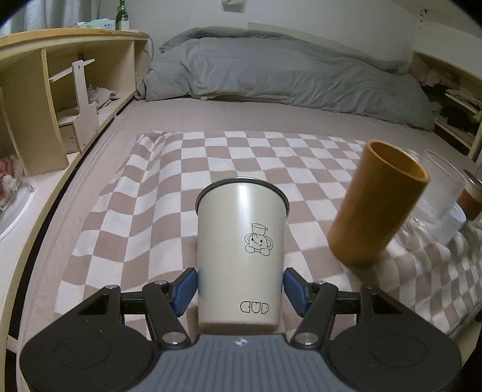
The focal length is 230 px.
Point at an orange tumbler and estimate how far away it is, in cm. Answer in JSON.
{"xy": [377, 202], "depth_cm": 16.8}
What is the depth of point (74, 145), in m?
0.37
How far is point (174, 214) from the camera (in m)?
0.25
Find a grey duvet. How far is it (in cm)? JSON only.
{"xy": [286, 69], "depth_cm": 87.1}
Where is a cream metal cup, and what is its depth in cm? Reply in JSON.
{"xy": [241, 256], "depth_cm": 13.1}
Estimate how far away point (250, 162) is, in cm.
35.1
